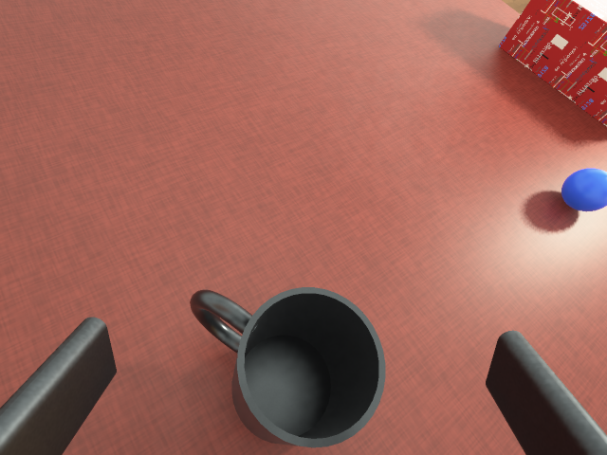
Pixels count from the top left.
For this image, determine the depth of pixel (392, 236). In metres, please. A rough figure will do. 0.30 m
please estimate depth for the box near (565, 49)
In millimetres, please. 451 mm
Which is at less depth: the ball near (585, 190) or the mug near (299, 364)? The mug
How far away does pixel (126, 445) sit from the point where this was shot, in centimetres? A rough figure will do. 20 cm
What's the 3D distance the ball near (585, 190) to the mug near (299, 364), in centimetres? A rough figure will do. 32 cm
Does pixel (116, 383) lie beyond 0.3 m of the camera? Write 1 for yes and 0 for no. 0
